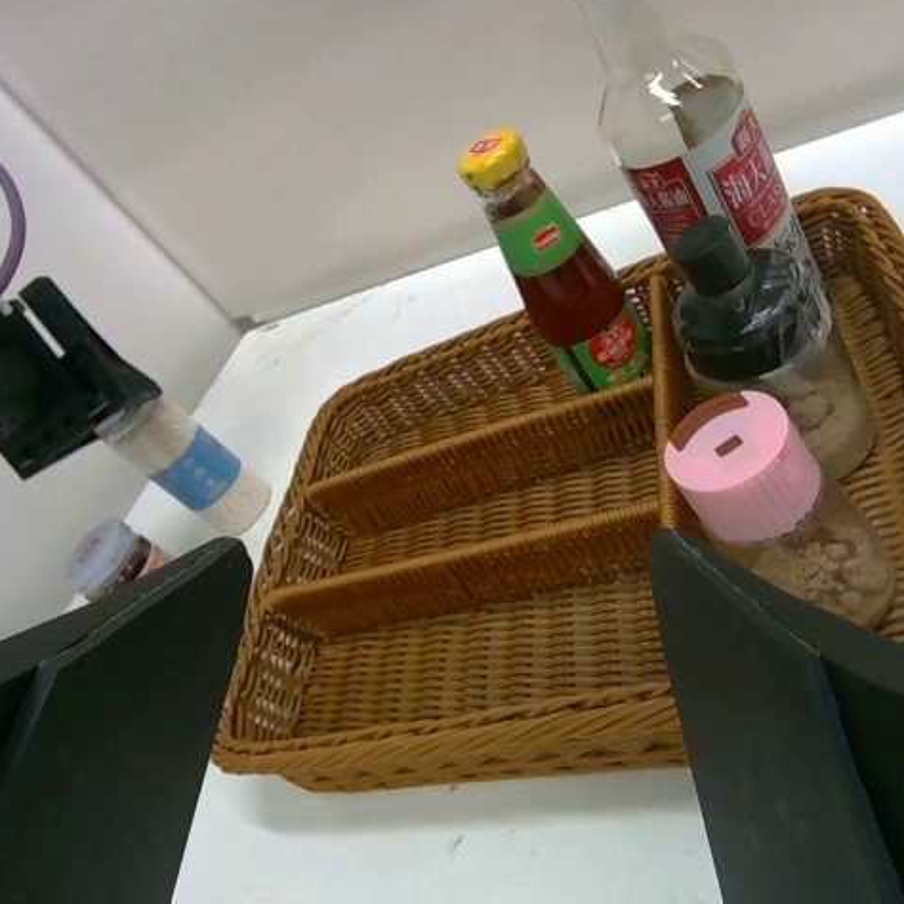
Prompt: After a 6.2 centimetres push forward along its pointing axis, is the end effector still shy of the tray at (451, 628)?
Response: yep

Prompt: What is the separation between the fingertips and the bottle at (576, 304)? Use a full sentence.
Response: The gap between the jaw tips and the bottle at (576, 304) is about 26.1 centimetres.

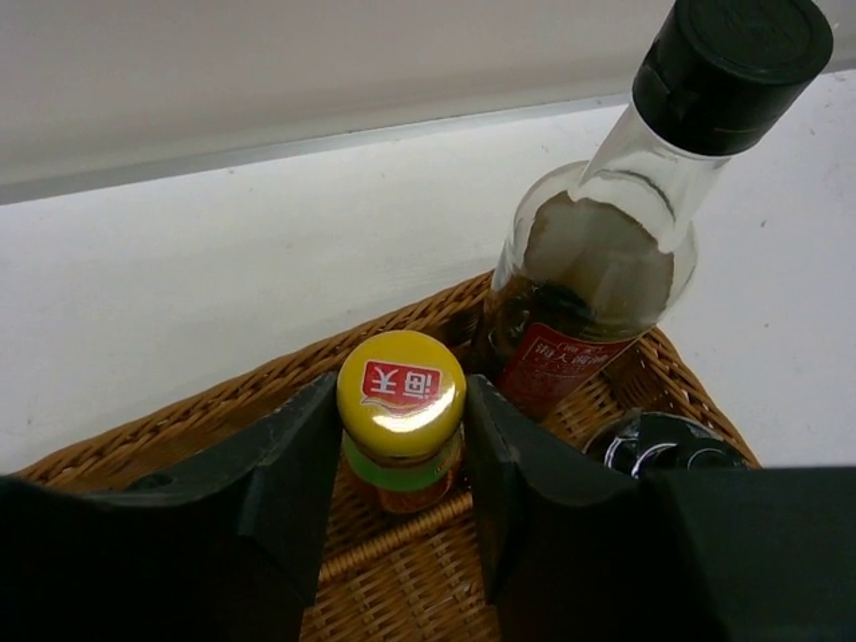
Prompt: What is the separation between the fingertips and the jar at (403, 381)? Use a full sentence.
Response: The gap between the jaw tips and the jar at (403, 381) is about 2.0 centimetres.

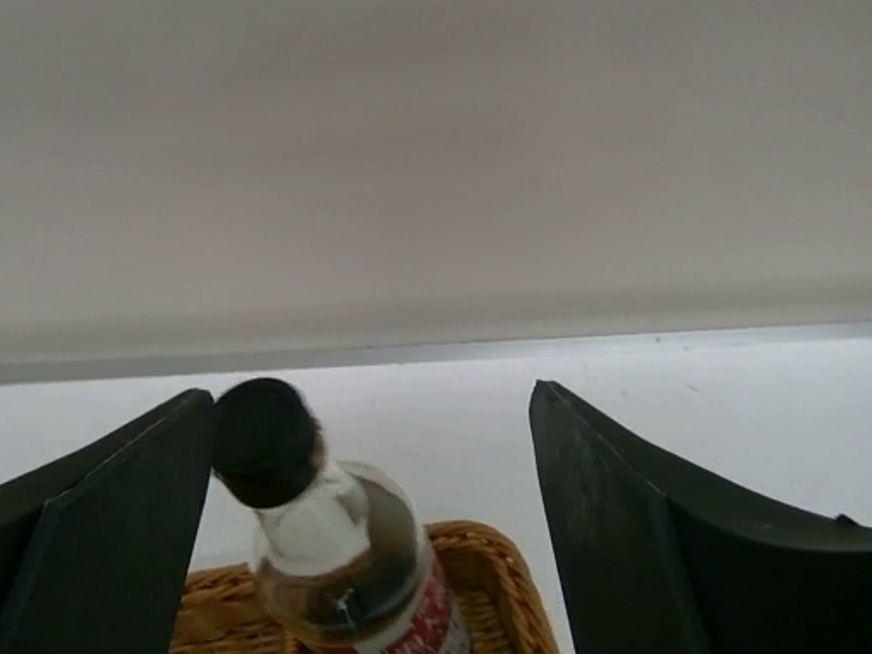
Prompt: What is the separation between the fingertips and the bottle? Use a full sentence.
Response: The gap between the jaw tips and the bottle is about 10.3 centimetres.

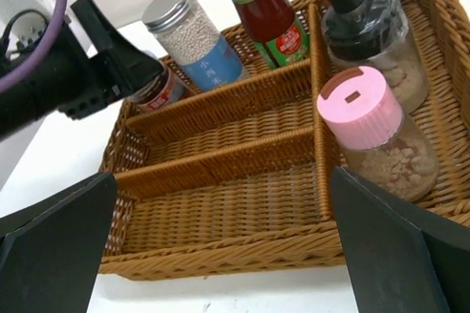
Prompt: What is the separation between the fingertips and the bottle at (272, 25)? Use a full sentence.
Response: The gap between the jaw tips and the bottle at (272, 25) is about 24.1 centimetres.

